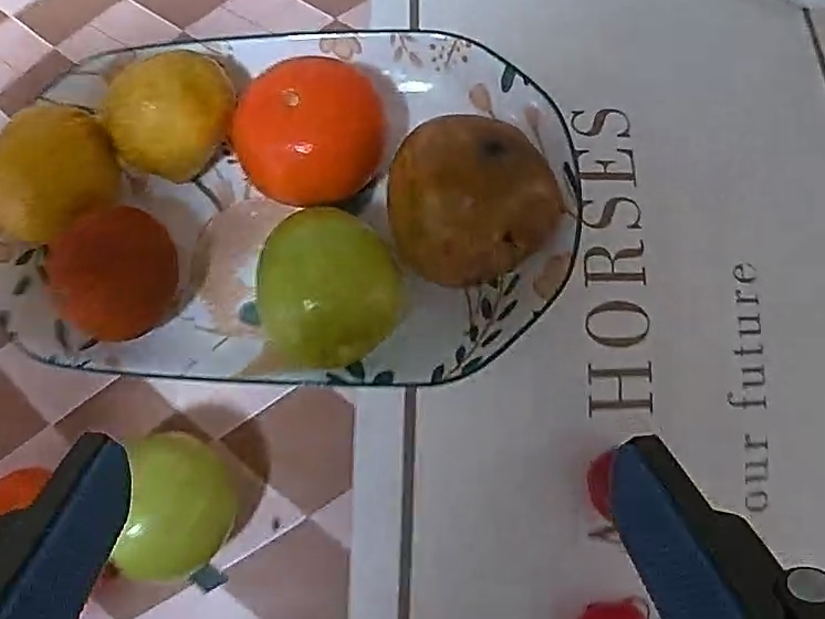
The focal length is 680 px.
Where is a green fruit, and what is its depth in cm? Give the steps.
Location: (331, 297)
Edges: (331, 208), (331, 367)
Size in pixels = 367 - 208 = 159 px
True size ≈ 5.8 cm
Distance = focal length × true size / size in pixels = 680 × 5.8 / 159 = 24.8 cm
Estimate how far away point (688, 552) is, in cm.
8.0
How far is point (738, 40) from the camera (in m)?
0.31
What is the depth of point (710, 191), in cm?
28.8
